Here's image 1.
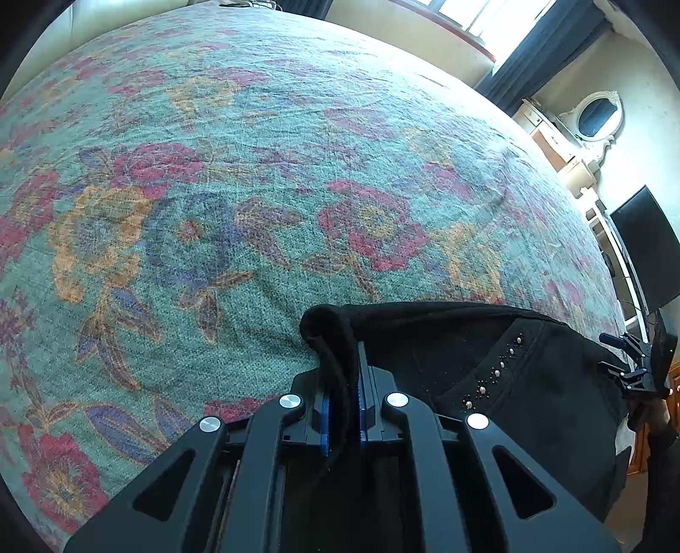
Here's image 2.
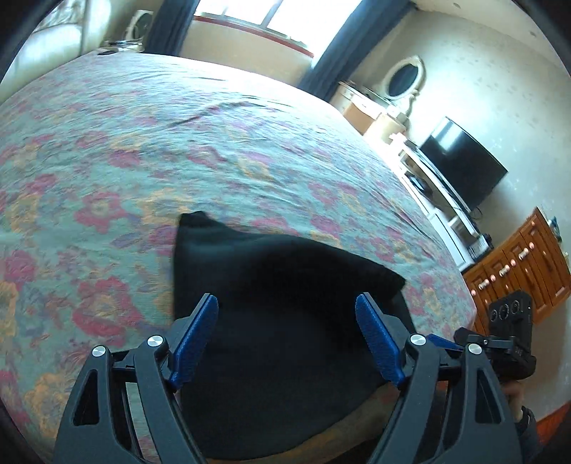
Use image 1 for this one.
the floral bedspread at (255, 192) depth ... 13.7 cm
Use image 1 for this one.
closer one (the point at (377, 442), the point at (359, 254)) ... the point at (377, 442)
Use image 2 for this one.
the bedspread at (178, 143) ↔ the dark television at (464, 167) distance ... 198.5 cm
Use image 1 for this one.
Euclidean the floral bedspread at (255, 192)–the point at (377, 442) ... 13.5 cm
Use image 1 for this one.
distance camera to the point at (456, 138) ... 31.2 cm
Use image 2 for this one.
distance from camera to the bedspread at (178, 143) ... 34.7 cm
